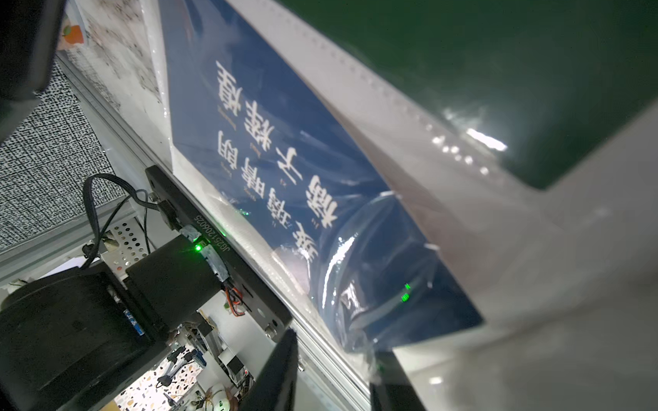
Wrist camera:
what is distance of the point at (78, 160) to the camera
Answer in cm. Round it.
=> 42 cm
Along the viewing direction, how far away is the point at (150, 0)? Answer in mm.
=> 99 mm
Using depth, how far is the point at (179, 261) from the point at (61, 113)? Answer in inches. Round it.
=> 13 in
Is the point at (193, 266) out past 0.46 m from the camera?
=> no
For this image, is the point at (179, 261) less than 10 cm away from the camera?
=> no
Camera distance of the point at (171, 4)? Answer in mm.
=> 88 mm
